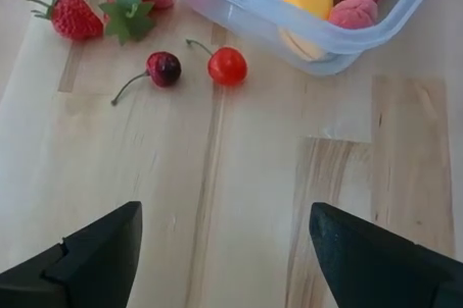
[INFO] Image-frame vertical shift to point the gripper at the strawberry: up
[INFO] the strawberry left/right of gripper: left
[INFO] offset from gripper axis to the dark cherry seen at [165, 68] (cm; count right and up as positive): (-3.2, +3.6)
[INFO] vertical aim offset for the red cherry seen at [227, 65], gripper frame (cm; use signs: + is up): +3.9
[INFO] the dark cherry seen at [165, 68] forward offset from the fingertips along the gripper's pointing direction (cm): 12.8
